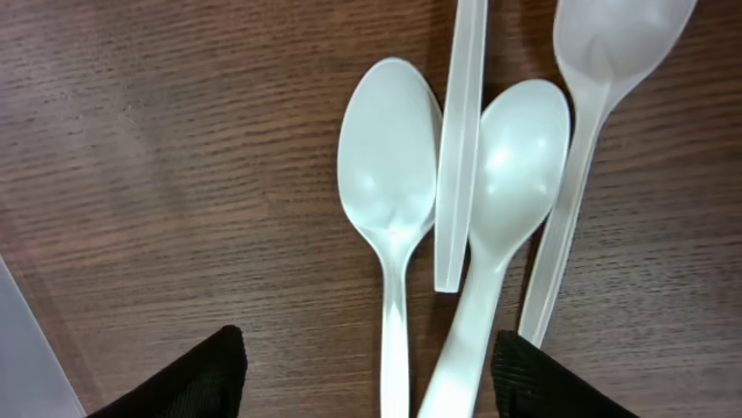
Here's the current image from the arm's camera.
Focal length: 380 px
Q1. How should I move — left/right, up/down — so the gripper aims at the white utensil handle at [449, 400]?
A1. right by 32 mm, down by 59 mm

Q2. Tell me the distance from the camera to the white utensil handle at [449, 400].
A2. approx. 147 mm

